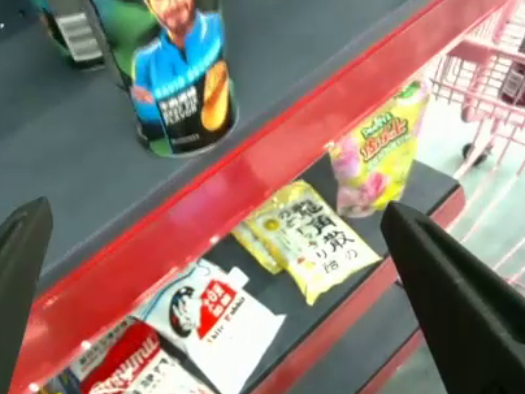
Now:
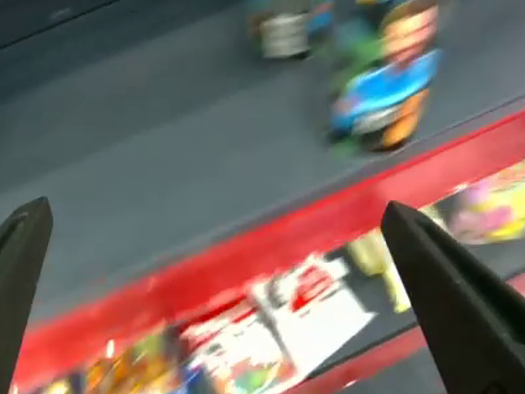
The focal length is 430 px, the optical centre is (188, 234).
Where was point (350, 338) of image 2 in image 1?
[268, 347]
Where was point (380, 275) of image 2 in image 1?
[285, 270]
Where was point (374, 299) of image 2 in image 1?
[282, 298]
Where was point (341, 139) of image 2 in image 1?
[158, 136]
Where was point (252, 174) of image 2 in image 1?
[63, 203]
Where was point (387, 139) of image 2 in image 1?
[209, 124]
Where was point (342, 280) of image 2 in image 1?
[246, 287]
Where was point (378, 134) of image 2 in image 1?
[196, 119]
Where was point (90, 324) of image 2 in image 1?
out of view
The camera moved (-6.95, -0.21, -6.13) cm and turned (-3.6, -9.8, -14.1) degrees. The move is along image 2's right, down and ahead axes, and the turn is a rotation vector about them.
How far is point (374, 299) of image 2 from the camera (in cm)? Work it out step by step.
In image 1: (282, 298)
Lens distortion: small
With the camera's turn undone = (282, 298) rotated by (3.6, 9.8, 14.1) degrees = (344, 304)
Shift in x = 344 − 374 = -30 px
Pixels from centre = 344 − 188 = 156 px
Depth = (focal length × move right − pixels from centre × move ahead) ÷ shift = (430 × (-6.95) − 156 × (-6.13)) ÷ (-30) = (-2988.5 − (-956.28)) ÷ (-30) = -2032.22 ÷ (-30) = 67.7 cm
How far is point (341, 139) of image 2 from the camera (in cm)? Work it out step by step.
In image 1: (158, 136)
Lens distortion: small
With the camera's turn undone = (158, 136) rotated by (3.6, 9.8, 14.1) degrees = (260, 111)
Shift in x = 260 − 341 = -81 px
Pixels from centre = 260 − 188 = 72 px
Depth = (focal length × move right − pixels from centre × move ahead) ÷ shift = (430 × (-6.95) − 72 × (-6.13)) ÷ (-81) = (-2988.5 − (-441.36)) ÷ (-81) = -2547.14 ÷ (-81) = 31.4 cm
